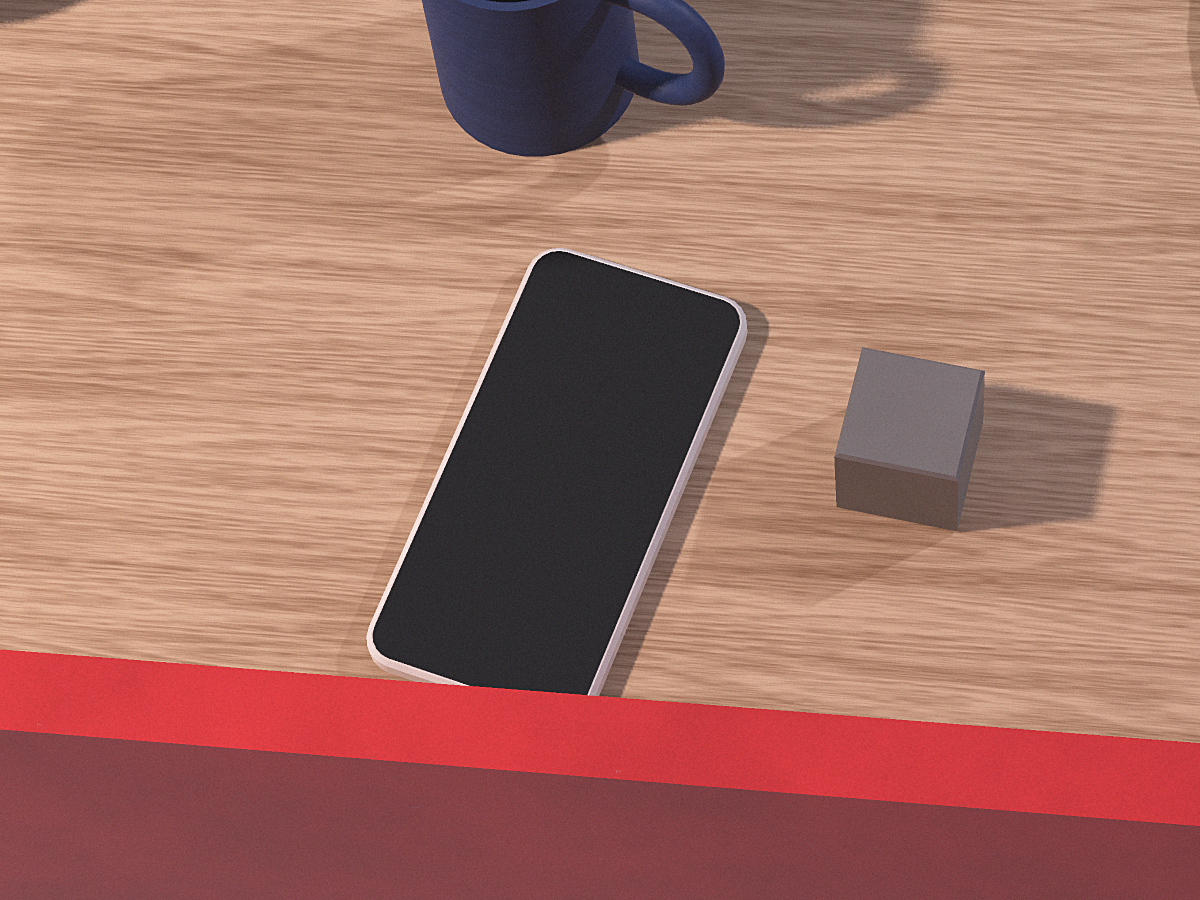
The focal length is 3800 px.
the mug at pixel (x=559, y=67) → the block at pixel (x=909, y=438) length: 16.3 centimeters
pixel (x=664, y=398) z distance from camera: 117.0 centimeters
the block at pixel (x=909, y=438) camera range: 112.6 centimeters
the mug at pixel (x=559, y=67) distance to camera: 117.5 centimeters
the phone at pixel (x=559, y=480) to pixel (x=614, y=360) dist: 4.4 centimeters
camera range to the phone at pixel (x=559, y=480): 116.1 centimeters
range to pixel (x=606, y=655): 113.5 centimeters
